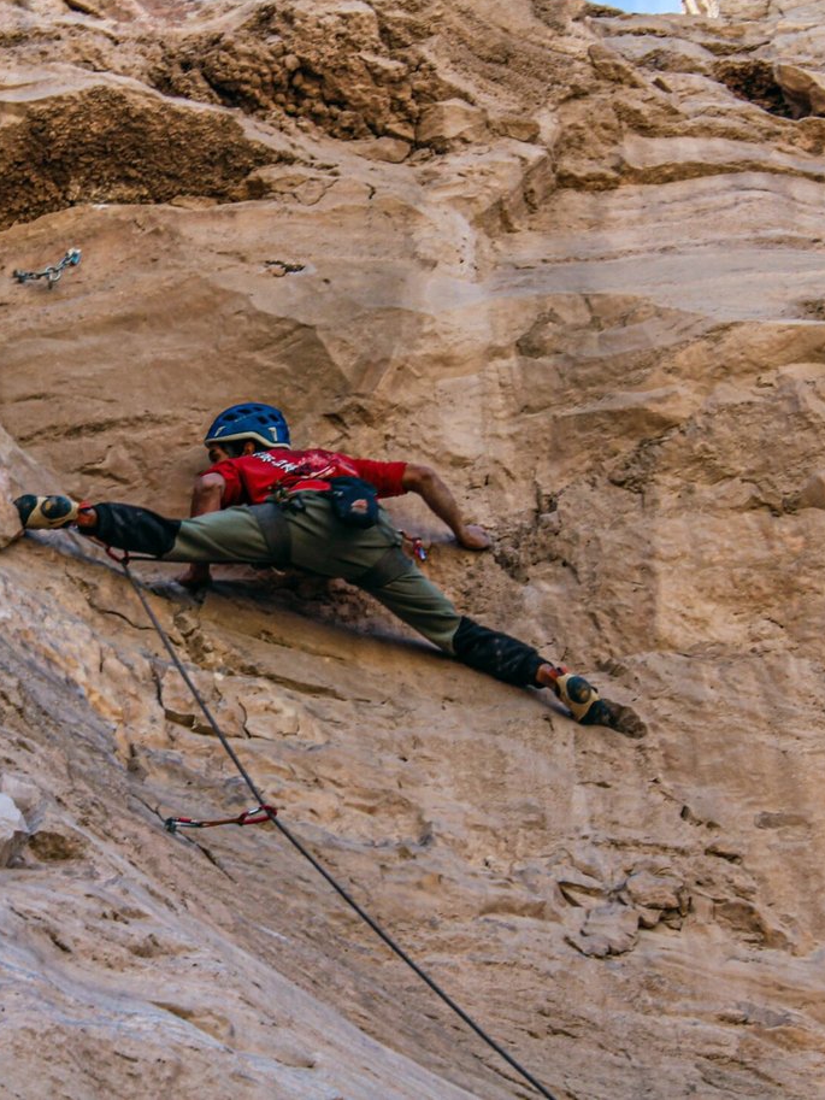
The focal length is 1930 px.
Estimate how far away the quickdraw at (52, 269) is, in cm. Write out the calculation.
Edge pixels: (13, 280), (82, 254)
True span ≈ 32.7 cm
Span in pixels = √((82 - 13)² + (280 - 254)²) = 74 px
Depth = focal length · true span / span in pixels = 1930 · 32.7 / 74 = 852.9 cm
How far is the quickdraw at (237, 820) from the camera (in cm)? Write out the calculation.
Edge pixels: (164, 826), (277, 812)
True span ≈ 34.5 cm
Span in pixels = √((277 - 164)² + (826 - 812)²) = 114 px
Depth = focal length · true span / span in pixels = 1930 · 34.5 / 114 = 584.1 cm
